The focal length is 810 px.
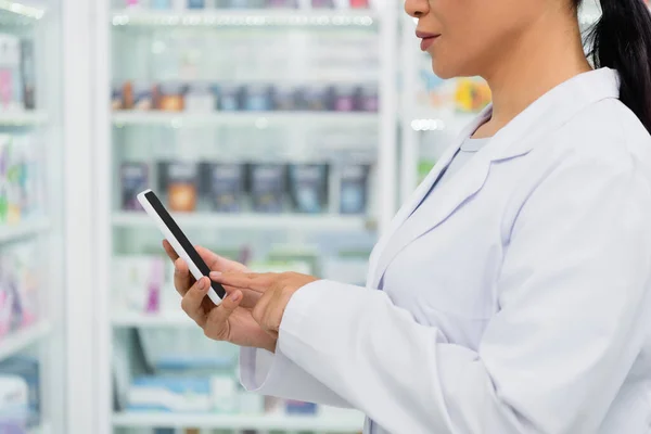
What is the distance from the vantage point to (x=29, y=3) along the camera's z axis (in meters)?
2.89

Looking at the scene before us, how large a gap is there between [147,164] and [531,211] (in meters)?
2.72

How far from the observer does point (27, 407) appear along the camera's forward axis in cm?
287

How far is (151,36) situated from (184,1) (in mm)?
413

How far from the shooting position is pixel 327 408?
3.35 m

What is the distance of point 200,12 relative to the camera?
10.3 ft

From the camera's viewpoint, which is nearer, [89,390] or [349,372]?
[349,372]

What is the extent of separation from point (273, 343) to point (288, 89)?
7.14ft

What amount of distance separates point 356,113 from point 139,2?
99 cm

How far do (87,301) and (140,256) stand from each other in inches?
11.9

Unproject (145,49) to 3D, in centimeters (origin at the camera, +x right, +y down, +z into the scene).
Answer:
(-79, -74, 357)

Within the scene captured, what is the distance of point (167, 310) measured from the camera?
336 centimetres

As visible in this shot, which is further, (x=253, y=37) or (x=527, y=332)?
(x=253, y=37)

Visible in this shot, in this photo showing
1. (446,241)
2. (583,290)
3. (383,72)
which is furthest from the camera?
(383,72)

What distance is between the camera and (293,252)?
3438 mm

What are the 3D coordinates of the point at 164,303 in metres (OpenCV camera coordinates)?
(-0.67, 0.36, 3.37)

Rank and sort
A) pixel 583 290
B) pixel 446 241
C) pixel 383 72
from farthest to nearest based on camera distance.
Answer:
pixel 383 72 → pixel 446 241 → pixel 583 290

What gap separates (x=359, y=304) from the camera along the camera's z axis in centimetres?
89

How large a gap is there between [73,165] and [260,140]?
0.85 m

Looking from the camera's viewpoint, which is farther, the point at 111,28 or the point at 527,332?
the point at 111,28

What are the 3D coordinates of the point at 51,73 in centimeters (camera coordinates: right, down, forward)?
(-105, -55, 311)

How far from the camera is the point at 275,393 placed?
121cm

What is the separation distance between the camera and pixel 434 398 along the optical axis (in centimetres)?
81
